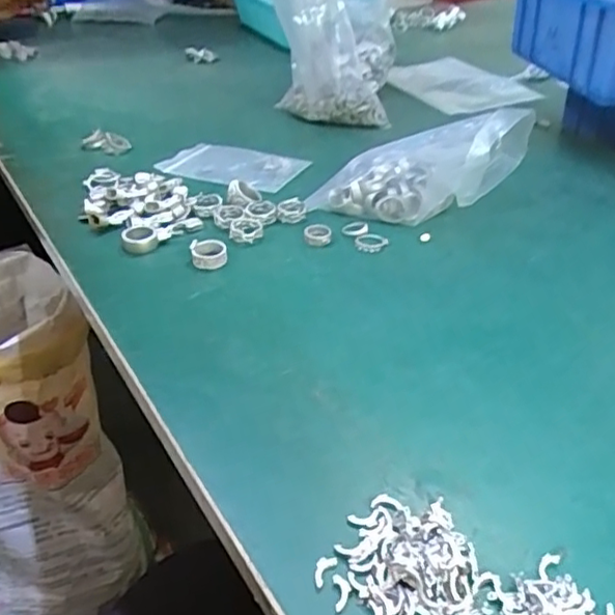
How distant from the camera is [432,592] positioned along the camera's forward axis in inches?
9.59

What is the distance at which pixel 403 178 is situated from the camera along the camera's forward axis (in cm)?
52.1

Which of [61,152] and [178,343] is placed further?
[61,152]

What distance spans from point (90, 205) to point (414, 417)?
31.8cm

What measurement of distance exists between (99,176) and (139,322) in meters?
0.215

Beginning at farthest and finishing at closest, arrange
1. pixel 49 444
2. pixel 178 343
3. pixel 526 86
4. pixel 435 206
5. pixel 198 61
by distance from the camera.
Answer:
pixel 198 61, pixel 526 86, pixel 49 444, pixel 435 206, pixel 178 343

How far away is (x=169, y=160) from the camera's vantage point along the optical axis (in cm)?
58.6

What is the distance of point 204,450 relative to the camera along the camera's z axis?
0.304 metres

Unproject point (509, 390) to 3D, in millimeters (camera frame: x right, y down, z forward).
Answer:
(111, 46, 344)

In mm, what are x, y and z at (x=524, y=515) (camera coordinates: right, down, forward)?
(96, 92, 277)

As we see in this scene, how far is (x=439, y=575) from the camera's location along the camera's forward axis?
0.246 metres

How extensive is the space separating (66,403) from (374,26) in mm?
585

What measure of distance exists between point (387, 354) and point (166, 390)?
12.4 centimetres

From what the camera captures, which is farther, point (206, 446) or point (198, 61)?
point (198, 61)

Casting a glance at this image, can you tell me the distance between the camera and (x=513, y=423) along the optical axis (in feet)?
1.062

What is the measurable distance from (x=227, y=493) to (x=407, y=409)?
0.341ft

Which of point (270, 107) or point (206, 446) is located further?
point (270, 107)

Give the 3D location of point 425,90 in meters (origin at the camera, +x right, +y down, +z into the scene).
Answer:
(0.150, -0.275, 0.785)

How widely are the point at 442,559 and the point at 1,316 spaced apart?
725 mm

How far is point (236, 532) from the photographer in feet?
0.891

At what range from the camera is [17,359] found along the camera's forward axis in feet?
2.162

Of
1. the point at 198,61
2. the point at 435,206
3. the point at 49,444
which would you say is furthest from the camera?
the point at 198,61

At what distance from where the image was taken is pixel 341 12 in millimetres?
685
